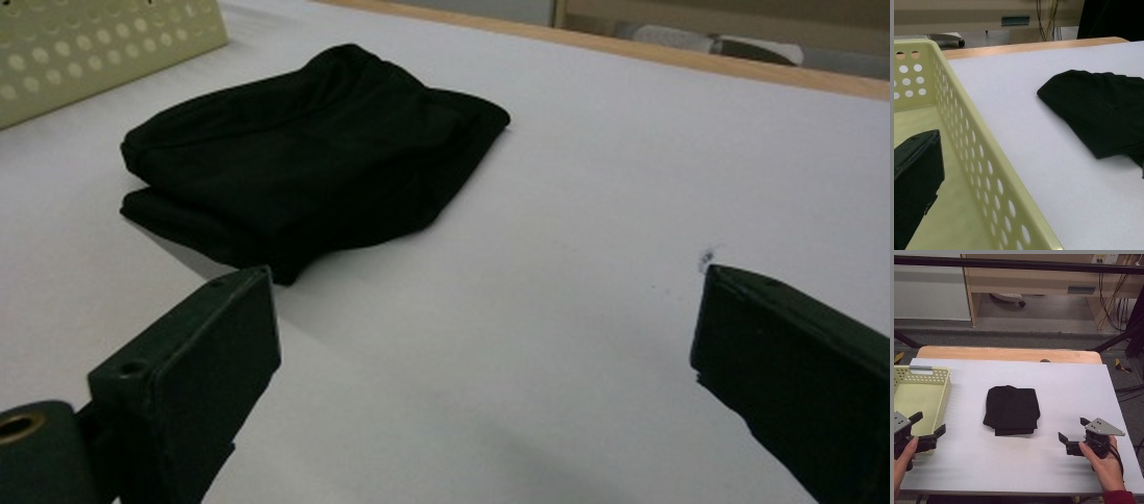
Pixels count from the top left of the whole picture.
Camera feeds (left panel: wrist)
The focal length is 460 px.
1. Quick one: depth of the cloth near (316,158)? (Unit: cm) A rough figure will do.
Approx. 22 centimeters.
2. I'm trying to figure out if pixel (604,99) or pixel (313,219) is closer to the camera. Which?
Pixel (313,219).
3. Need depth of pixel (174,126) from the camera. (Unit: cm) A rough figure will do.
Approx. 25 centimeters.
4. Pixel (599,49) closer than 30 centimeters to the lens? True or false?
False.
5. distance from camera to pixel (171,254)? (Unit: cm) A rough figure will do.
Approx. 21 centimeters.
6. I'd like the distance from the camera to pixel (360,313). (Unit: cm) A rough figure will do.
Approx. 18 centimeters.
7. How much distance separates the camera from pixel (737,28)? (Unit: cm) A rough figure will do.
Approx. 116 centimeters.
